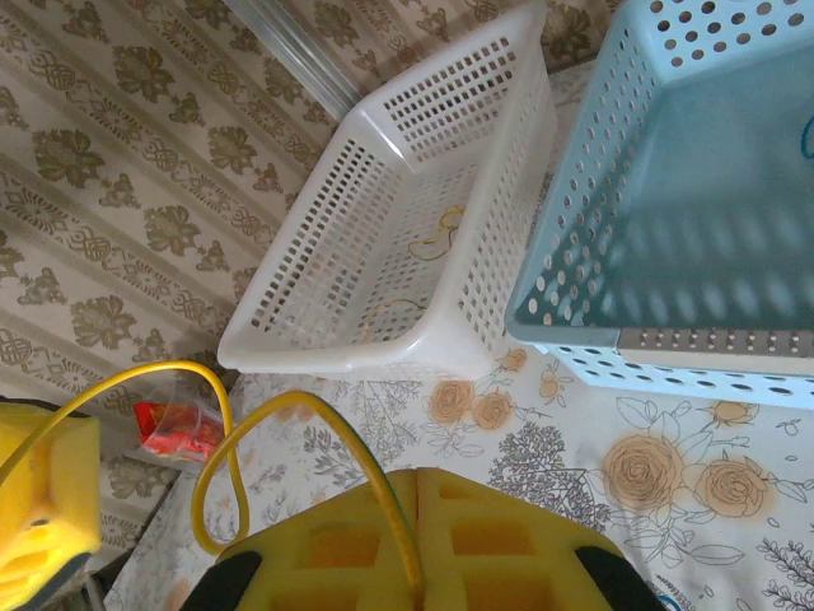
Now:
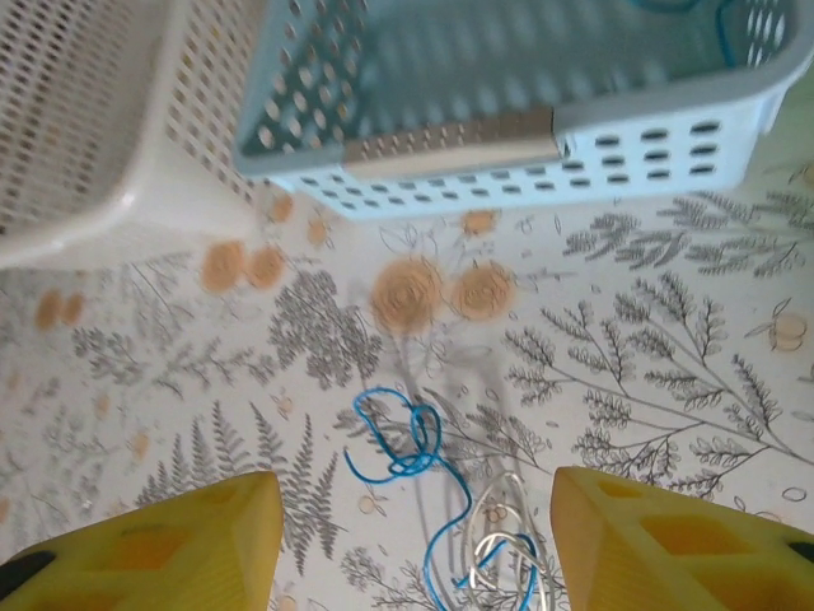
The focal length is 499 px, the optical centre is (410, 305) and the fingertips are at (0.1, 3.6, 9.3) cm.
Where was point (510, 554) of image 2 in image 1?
out of view
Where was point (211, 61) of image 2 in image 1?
[485, 234]
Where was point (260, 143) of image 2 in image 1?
[527, 310]
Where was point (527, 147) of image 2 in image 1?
out of view
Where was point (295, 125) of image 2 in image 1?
[555, 297]
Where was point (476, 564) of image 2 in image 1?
out of view
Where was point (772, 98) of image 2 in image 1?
out of view
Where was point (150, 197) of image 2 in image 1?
[430, 342]
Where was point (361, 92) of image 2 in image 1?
[608, 270]
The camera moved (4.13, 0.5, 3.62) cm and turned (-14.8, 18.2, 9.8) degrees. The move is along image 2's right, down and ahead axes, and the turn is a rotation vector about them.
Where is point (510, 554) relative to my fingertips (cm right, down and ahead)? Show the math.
Same point in image 1: out of view, so can't triangulate
Estimated depth ~ 20.2 cm
Right of the camera = (x - centre x) * depth / focal length = (510 - 410) * 20.2 / 499 = 4.0 cm
Down from the camera = (y - centre y) * depth / focal length = (554 - 305) * 20.2 / 499 = 10.1 cm
From the fingertips = (right, down, depth) - fingertips = (4.0, 10.1, 20.2) - (0.1, 3.6, 9.3) = (3.9, 6.5, 10.9) cm
Would closing now pinch that exact spot? no
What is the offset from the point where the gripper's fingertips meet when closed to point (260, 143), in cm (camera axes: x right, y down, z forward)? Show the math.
Same point in image 1: (527, 310)
Lens distortion: small
Corrected for the turn = (527, 310) rotated by (14.8, -18.2, -9.8) degrees = (355, 173)
Shift in x = 355 - 260 = 95 px
Pixels from centre = 355 - 410 = -55 px
Depth = (focal length * move right - pixels from centre * move ahead) / shift = (499 * 4.13 - (-55) * 3.62) / 95 = (2060.87 - (-199.1)) / 95 = 2259.97 / 95 = 23.8 cm
Right of the camera = (x - centre x) * depth / focal length = (260 - 410) * 23.8 / 499 = -7.2 cm
Down from the camera = (y - centre y) * depth / focal length = (143 - 305) * 23.8 / 499 = -7.7 cm
From the fingertips = (right, down, depth) - fingertips = (-7.2, -7.7, 23.8) - (0.1, 3.6, 9.3) = (-7.3, -11.3, 14.5) cm
Would closing now pinch that exact spot? no
